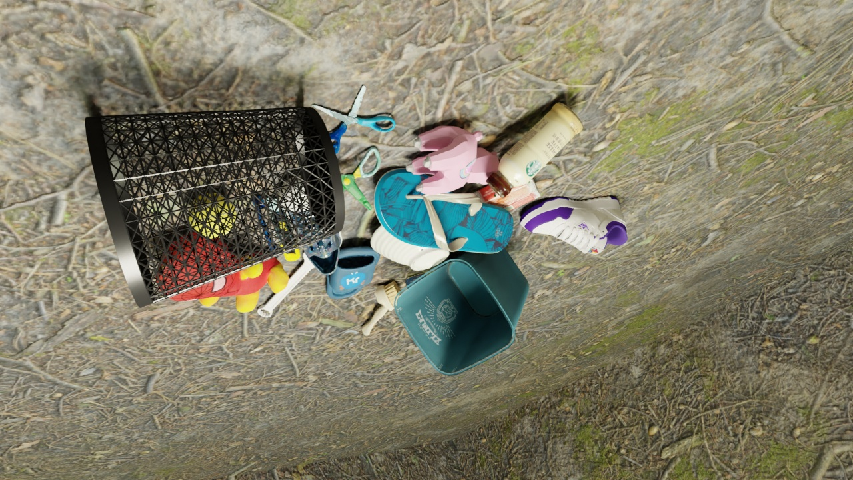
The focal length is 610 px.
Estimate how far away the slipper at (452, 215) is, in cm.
101.4
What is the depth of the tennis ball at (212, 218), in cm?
87.4
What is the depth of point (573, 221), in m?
1.19
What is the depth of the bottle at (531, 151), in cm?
93.0
